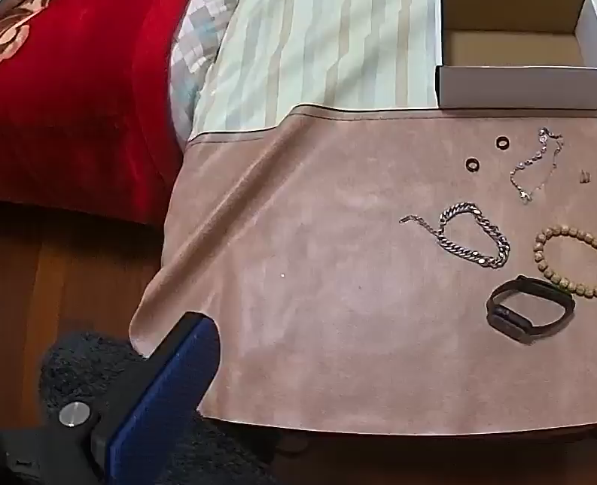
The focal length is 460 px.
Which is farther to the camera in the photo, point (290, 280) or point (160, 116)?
point (160, 116)

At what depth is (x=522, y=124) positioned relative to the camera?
422 millimetres

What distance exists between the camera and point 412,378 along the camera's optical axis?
1.238 feet

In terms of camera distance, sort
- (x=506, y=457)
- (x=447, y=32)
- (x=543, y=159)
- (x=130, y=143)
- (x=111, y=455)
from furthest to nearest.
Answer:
1. (x=506, y=457)
2. (x=130, y=143)
3. (x=447, y=32)
4. (x=543, y=159)
5. (x=111, y=455)

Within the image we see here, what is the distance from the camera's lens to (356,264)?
1.389 feet

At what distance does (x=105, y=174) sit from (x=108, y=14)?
243mm

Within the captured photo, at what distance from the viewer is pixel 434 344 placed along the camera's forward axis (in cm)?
38.2

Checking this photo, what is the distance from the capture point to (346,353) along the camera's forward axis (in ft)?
1.312

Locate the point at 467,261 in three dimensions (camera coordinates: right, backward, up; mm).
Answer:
(150, -396, -19)

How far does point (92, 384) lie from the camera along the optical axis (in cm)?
38.2

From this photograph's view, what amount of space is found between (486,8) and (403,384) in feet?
1.345

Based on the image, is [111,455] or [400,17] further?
[400,17]

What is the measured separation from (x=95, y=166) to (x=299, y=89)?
0.371 metres

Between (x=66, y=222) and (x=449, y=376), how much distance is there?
1.053 metres

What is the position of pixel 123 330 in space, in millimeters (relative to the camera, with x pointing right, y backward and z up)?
(-397, -969, -200)

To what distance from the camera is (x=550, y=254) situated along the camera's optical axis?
0.375m

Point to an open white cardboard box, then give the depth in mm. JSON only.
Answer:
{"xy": [525, 86], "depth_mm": 396}

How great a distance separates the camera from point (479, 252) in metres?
0.395

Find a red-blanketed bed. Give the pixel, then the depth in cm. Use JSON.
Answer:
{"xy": [32, 91], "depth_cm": 58.8}
